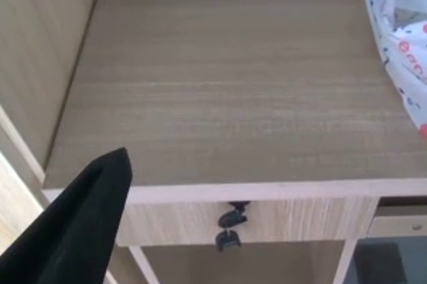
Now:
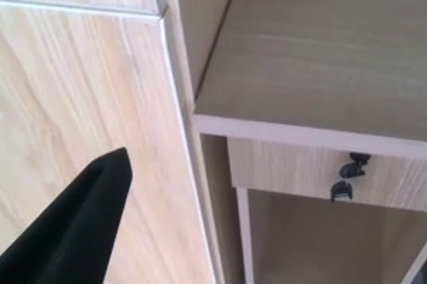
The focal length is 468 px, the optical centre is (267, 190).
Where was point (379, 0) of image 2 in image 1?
[244, 26]
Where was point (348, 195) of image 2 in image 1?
[236, 242]
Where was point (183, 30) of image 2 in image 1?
[0, 103]
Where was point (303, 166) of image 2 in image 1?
[183, 218]
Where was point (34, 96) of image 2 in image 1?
out of view
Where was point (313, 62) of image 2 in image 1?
[174, 107]
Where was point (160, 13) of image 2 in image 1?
out of view
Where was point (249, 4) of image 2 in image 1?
[103, 49]
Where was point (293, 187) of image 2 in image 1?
[182, 238]
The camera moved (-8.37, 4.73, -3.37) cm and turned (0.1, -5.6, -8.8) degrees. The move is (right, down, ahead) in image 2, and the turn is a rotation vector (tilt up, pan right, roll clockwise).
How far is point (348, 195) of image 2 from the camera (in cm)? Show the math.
Same point in image 1: (236, 242)
Lens distortion: small
With the camera's turn undone = (236, 242) rotated by (-0.1, 5.6, 8.8) degrees = (274, 241)
Disparity in x = 274 − 348 = -74 px
Pixels from centre = 274 − 267 = 7 px
Depth = (focal length × move right − pixels from centre × move ahead) / disparity = (468 × (-8.37) − 7 × (-3.37)) / (-74) = (-3917.16 − (-23.59)) / (-74) = -3893.57 / (-74) = 52.6 cm
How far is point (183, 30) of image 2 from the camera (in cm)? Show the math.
Same point in image 1: (0, 103)
Lens distortion: small
With the camera's turn undone = (0, 103) rotated by (-0.1, 5.6, 8.8) degrees = (73, 73)
Disparity in x = 73 − 183 = -110 px
Pixels from centre = 73 − 267 = -194 px
Depth = (focal length × move right − pixels from centre × move ahead) / disparity = (468 × (-8.37) − (-194) × (-3.37)) / (-110) = (-3917.16 − 653.78) / (-110) = -4570.94 / (-110) = 41.6 cm
